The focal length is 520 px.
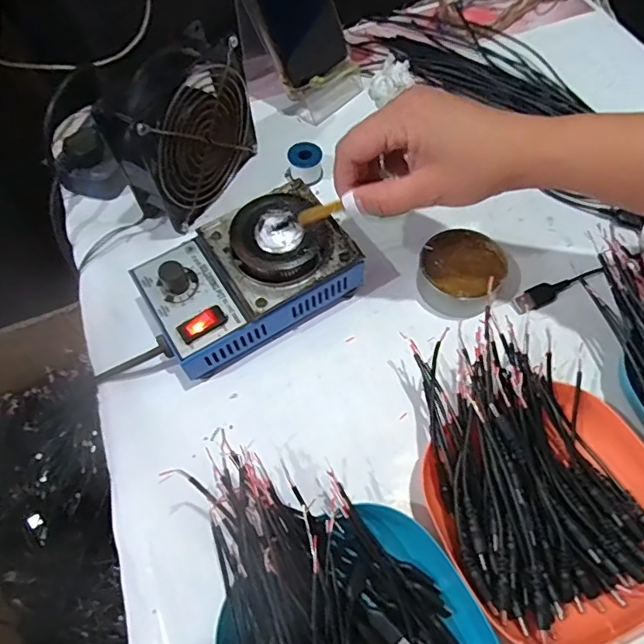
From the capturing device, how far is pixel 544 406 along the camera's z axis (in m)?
0.332

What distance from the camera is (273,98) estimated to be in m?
0.523

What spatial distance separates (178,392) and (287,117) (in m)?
0.291

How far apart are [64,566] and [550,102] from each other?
0.761 metres

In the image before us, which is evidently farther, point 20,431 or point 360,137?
point 20,431

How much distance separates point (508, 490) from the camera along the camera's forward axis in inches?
12.08

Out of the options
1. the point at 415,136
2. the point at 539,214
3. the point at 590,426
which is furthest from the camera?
the point at 539,214

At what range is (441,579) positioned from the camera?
0.310 metres

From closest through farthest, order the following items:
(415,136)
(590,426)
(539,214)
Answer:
(415,136), (590,426), (539,214)

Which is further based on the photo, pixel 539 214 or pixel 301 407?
pixel 539 214

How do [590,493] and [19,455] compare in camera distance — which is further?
[19,455]

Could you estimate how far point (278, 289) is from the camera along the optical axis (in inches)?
14.63

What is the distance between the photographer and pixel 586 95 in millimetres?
499

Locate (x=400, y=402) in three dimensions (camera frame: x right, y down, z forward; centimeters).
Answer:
(5.6, 5.7, 37.2)

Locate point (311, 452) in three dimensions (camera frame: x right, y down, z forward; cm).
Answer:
(-0.7, 9.0, 35.8)

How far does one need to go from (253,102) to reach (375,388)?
12.65 inches

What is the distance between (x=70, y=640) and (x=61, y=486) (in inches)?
7.16

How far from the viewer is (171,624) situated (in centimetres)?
32.0

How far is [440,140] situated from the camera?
0.302 m

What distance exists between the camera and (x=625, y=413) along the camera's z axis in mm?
359

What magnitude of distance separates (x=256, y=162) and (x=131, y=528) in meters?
0.325

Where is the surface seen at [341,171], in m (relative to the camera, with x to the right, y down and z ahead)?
(0.013, -0.098, 0.338)

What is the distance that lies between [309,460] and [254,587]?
3.60 inches
